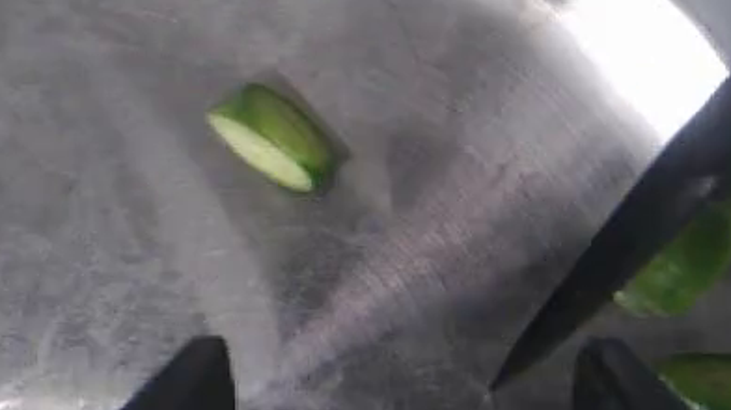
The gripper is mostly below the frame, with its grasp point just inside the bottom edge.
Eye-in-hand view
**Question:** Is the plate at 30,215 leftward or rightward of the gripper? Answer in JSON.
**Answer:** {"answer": "left"}

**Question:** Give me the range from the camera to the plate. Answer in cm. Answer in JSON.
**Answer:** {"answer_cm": 19.8}

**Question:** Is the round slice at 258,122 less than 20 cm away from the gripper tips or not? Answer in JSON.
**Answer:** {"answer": true}

